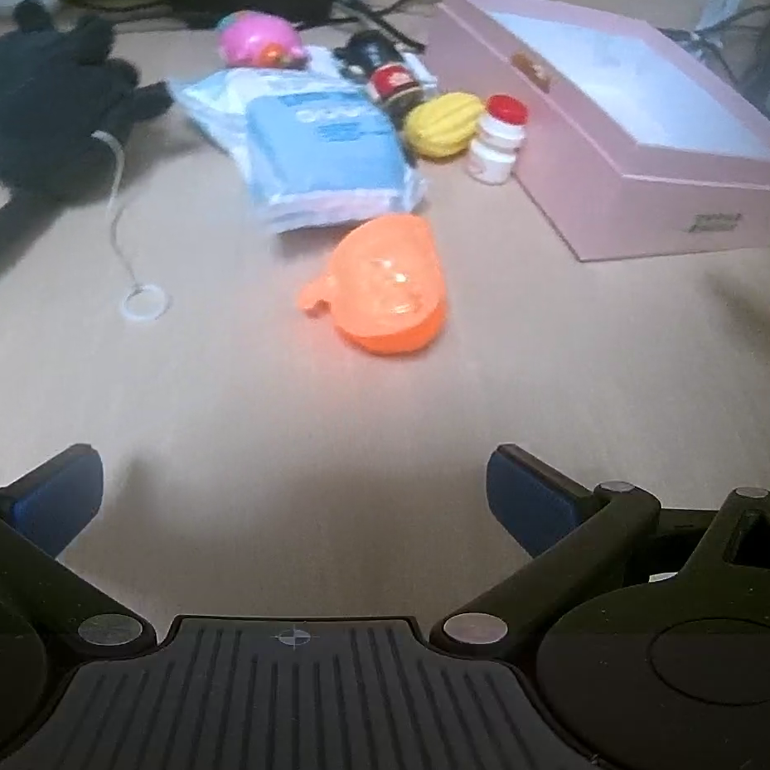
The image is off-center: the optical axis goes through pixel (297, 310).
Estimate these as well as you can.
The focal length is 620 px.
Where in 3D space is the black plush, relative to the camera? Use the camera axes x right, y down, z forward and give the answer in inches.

(-3.8, -2.8, 8.8)

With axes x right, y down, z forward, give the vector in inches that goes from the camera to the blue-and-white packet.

(0.4, -2.3, 9.3)

